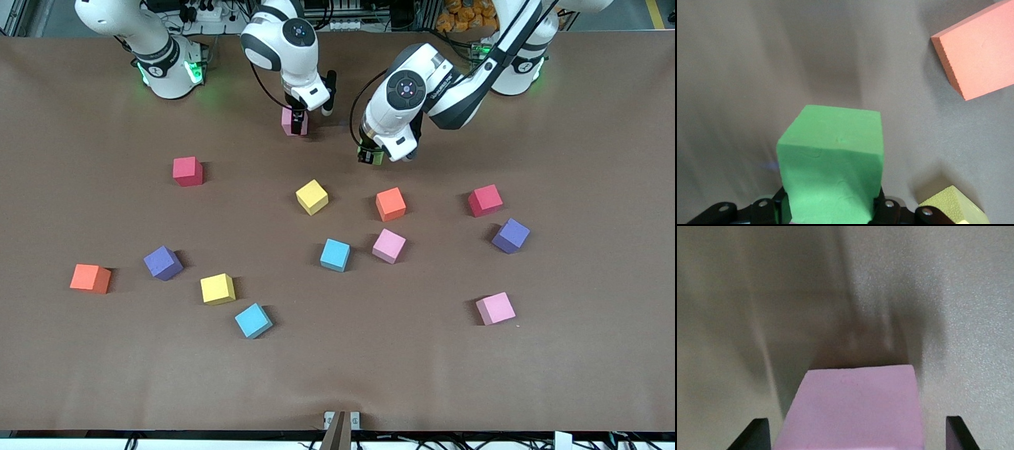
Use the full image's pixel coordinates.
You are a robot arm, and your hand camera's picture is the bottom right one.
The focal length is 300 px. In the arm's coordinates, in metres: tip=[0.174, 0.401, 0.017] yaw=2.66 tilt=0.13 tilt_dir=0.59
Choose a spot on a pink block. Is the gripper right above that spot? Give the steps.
Pink block: at (853, 434)
Where the gripper would land: (858, 421)
Gap right in the image ≈ 0.002 m
Gap up in the image ≈ 0.015 m, after correcting for the viewing angle (in raw pixels, the point is below the landing spot)
Image right, in the arm's axes = (cos(yaw), sin(yaw)) = (cos(2.66), sin(2.66)) = (-0.886, 0.463)
Image up, in the arm's axes = (-sin(yaw), cos(yaw)) = (-0.463, -0.886)
Move = gap right × image right + gap up × image up = 0.002 × (-0.886, 0.463) + 0.015 × (-0.463, -0.886) = (-0.009, -0.012) m
Target = tip + move = (0.174, 0.401) + (-0.009, -0.012) = (0.165, 0.389) m
Distance to move = √((-0.009)² + (-0.012)²) = 0.015 m
Lined up (within 0.02 m)? 0.015 < 0.02, so yes
